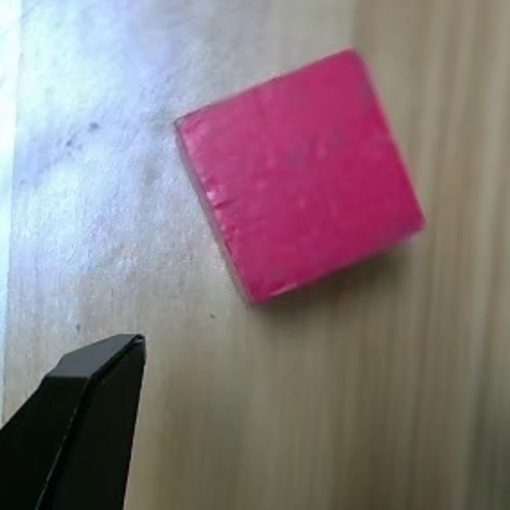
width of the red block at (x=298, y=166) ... 3.9 centimetres
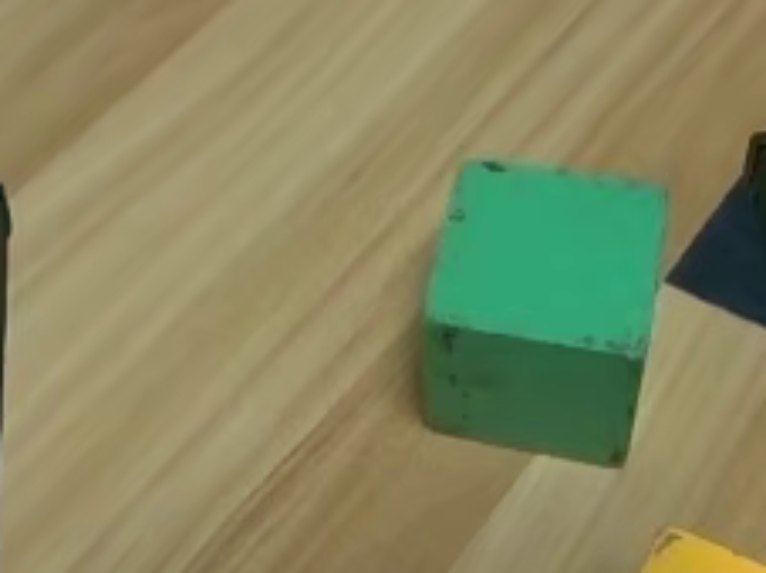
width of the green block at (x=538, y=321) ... 3.8 centimetres
